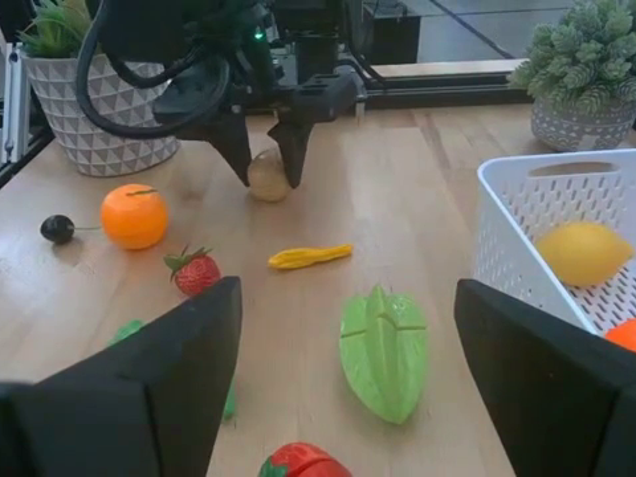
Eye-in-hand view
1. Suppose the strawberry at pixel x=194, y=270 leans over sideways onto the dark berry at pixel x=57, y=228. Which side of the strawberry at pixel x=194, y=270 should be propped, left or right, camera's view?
left
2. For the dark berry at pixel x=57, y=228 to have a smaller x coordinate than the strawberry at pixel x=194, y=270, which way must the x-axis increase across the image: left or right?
right
